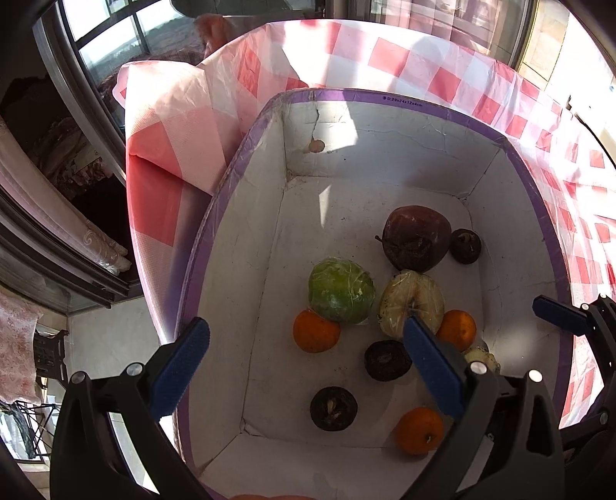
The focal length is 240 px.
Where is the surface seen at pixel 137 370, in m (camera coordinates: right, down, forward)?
(-0.060, 0.041, 0.060)

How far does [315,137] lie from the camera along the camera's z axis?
22.8cm

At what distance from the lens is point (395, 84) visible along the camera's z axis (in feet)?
0.94

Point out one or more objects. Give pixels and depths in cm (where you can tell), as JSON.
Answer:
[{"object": "wrapped green fruit", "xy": [341, 295], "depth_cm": 17.7}, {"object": "red-and-white checked tablecloth", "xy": [423, 50]}, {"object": "dark red apple", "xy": [417, 237], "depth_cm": 18.2}, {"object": "floor", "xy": [107, 346]}]

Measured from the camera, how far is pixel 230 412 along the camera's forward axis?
151 millimetres

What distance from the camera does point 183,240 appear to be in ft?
0.40

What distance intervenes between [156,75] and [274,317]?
215 mm

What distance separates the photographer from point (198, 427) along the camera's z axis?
0.10 m

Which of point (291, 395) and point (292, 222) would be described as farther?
point (292, 222)

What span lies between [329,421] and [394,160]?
0.27 meters

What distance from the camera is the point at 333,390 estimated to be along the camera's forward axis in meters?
0.17

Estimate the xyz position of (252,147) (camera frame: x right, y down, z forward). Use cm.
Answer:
(-3.9, -7.6, 15.7)

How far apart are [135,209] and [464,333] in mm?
247

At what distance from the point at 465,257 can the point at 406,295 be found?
0.320 feet

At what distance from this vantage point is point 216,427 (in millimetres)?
127

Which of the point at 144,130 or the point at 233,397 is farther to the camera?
the point at 233,397

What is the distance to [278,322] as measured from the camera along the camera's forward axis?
21.2 cm

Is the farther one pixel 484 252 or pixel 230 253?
pixel 484 252
